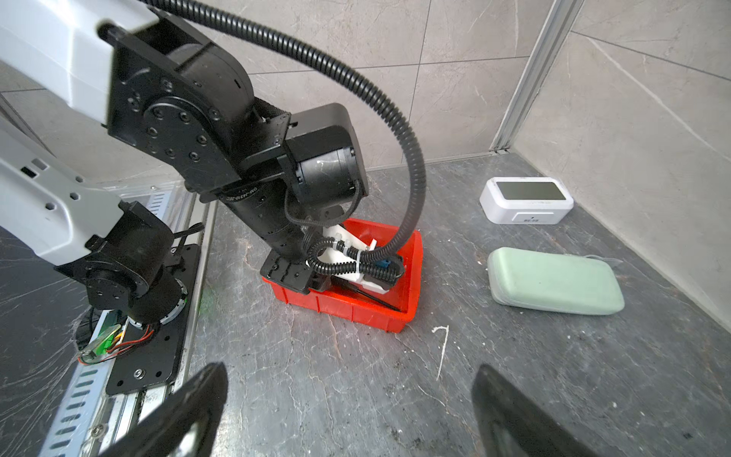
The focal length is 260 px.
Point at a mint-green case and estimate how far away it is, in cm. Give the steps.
Position in the image: (541, 281)
Endpoints: (488, 274), (621, 291)
Size in pixels = √((621 − 488)² + (291 − 274)²) = 134 px
Actual size ≈ 17.5 cm
Distance from the camera = focal length × actual size ÷ size in pixels = 260 × 17.5 ÷ 134 = 34.0 cm
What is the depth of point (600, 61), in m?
0.477
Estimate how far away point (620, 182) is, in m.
0.467
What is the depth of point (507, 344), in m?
0.331
